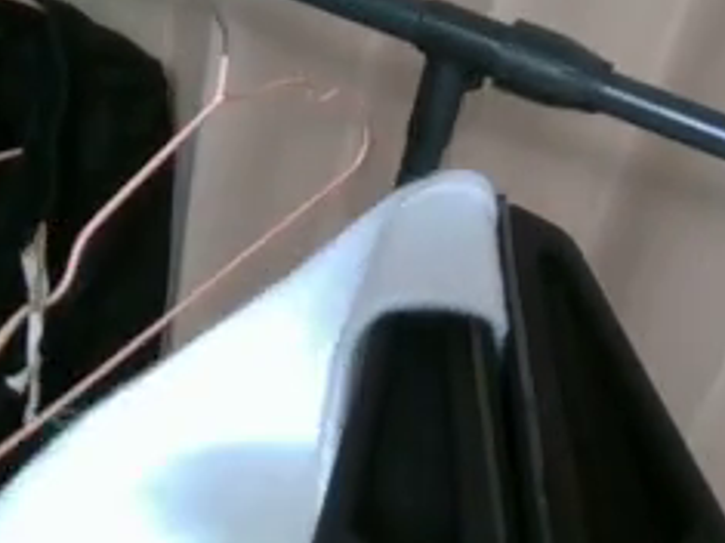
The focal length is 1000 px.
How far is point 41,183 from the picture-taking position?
0.705 meters

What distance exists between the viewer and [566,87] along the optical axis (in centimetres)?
45.3

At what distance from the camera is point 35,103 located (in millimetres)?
698

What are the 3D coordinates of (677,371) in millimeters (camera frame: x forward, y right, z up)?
(719, 228, -73)

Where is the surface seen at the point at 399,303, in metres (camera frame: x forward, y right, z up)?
(0.113, 0.004, -0.004)

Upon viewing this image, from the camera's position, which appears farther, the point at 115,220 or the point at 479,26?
the point at 115,220

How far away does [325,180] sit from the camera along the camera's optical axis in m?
0.779

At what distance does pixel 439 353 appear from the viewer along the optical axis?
10.9 centimetres

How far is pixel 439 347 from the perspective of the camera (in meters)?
0.109

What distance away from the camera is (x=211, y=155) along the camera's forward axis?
0.779 metres

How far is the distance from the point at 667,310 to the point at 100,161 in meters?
0.417

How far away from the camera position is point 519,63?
0.456 m

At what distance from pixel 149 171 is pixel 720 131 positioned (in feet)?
1.500

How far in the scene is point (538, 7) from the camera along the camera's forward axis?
2.104 ft

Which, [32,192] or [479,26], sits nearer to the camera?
[479,26]

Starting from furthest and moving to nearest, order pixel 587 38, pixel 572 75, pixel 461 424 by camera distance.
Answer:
pixel 587 38
pixel 572 75
pixel 461 424

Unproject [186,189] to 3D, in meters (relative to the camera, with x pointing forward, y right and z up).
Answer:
(0.800, -0.137, 0.064)

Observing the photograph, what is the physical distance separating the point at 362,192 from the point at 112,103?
19.2cm

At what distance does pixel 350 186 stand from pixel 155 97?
0.160 meters

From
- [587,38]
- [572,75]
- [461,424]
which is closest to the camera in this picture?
[461,424]

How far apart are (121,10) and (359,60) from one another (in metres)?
0.191

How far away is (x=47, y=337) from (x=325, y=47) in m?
0.293

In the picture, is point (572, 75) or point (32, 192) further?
point (32, 192)
